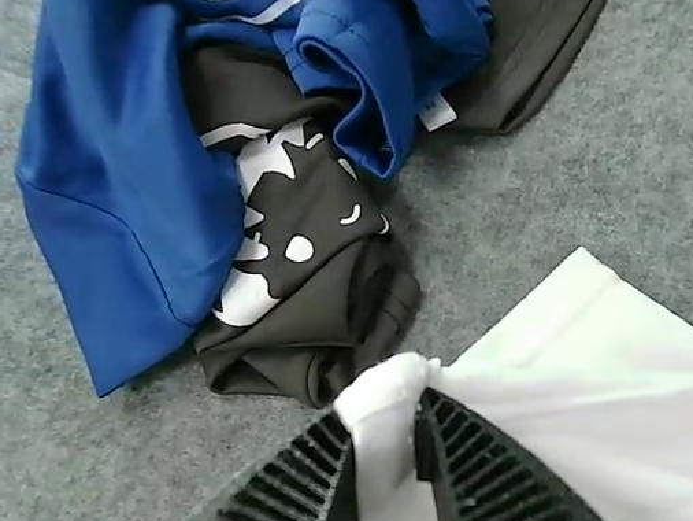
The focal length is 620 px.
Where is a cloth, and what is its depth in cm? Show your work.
Location: (319, 295)
Endpoints: (296, 88), (311, 404)
Apparent size = √((311 - 296)² + (404 - 88)²) = 316 px
Physical size ≈ 12.2 cm
Distance = focal length · physical size / apparent size = 620 · 12.2 / 316 = 23.9 cm
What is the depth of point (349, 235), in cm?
23.1
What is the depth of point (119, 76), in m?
0.220
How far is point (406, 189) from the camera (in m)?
0.267
